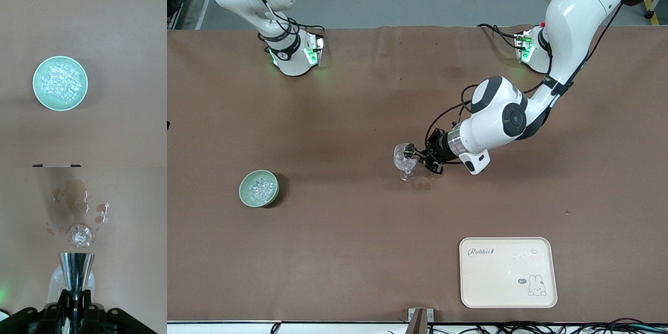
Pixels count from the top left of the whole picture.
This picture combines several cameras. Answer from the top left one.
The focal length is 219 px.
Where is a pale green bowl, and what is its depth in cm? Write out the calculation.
Location: (38, 93)
Edge pixels: (33, 83), (88, 83)
Size in the image = 88 − 33 = 55 px
Physical size ≈ 14.1 cm
Depth = focal length × physical size / size in the image = 219 × 14.1 / 55 = 56.1 cm
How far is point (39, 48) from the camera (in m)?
0.574
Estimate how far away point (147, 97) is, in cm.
58.4
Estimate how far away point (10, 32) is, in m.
0.570
